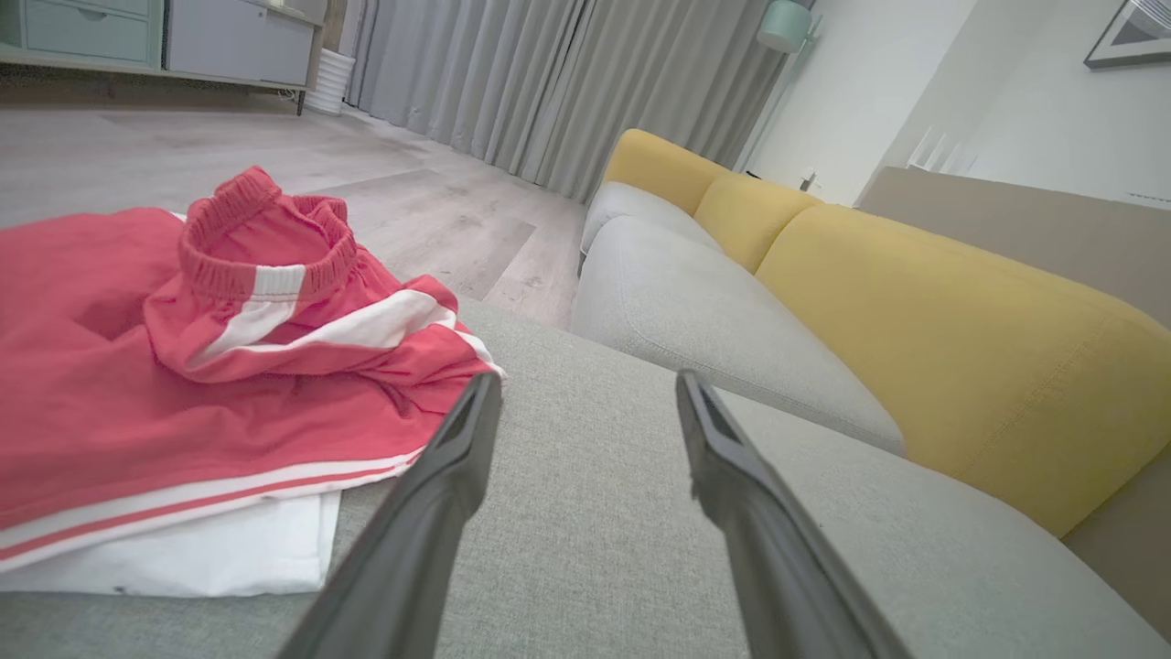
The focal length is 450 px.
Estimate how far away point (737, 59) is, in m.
3.198
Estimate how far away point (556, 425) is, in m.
0.307
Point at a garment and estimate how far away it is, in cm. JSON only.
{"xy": [183, 366], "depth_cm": 16.8}
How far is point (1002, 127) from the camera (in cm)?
153.3
